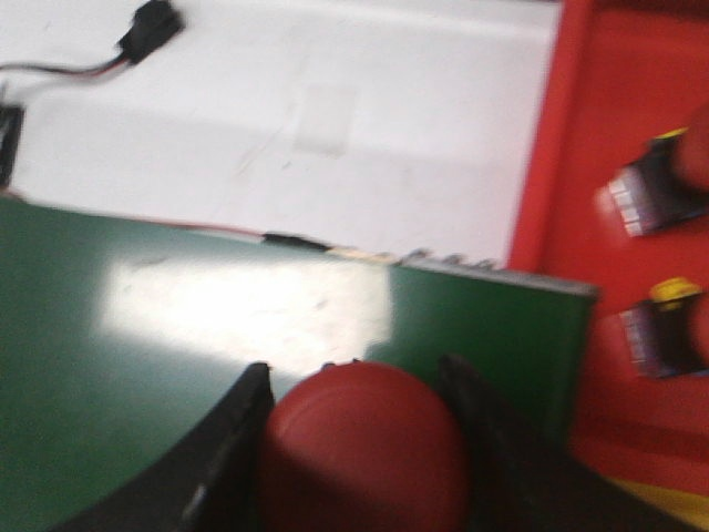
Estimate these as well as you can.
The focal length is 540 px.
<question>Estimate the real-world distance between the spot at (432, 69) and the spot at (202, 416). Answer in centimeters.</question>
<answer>22.5cm</answer>
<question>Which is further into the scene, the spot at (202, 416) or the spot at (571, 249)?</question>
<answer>the spot at (571, 249)</answer>
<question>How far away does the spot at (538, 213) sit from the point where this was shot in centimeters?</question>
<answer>25.8cm</answer>
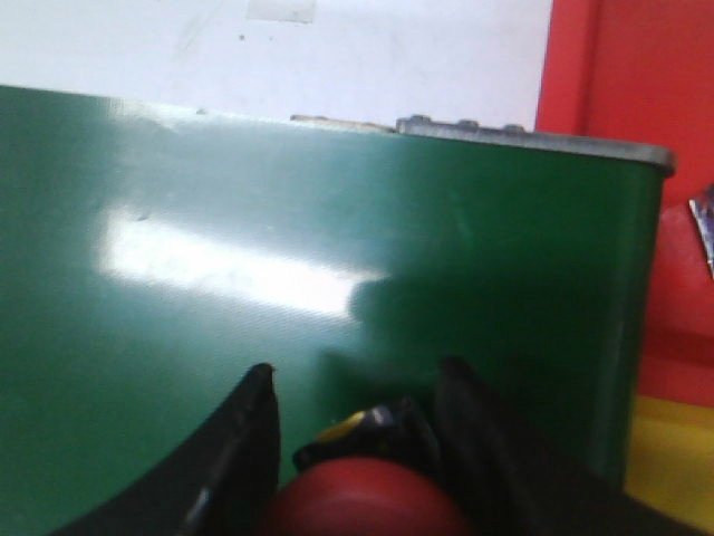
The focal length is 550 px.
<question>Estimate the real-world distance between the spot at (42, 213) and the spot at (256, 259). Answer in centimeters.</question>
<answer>7.1cm</answer>
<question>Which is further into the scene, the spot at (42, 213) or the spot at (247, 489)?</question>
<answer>the spot at (42, 213)</answer>
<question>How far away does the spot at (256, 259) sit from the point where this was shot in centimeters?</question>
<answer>16.6cm</answer>
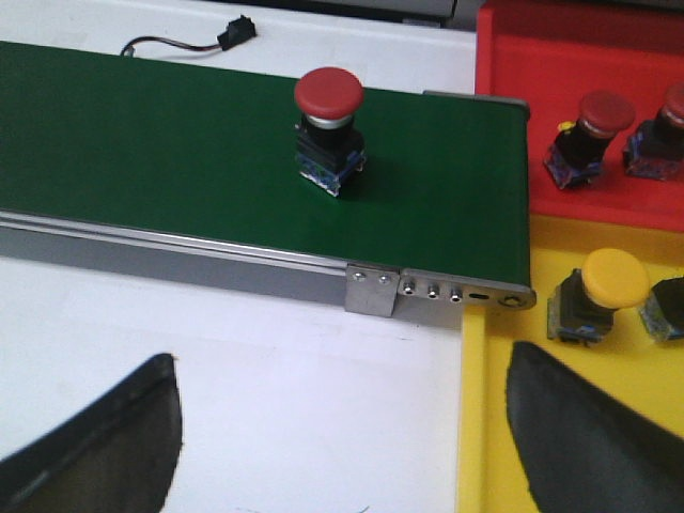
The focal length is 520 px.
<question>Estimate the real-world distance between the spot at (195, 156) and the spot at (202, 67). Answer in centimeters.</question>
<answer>8.5cm</answer>
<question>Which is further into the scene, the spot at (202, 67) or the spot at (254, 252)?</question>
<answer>the spot at (202, 67)</answer>
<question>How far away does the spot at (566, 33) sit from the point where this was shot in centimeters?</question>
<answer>51.1cm</answer>
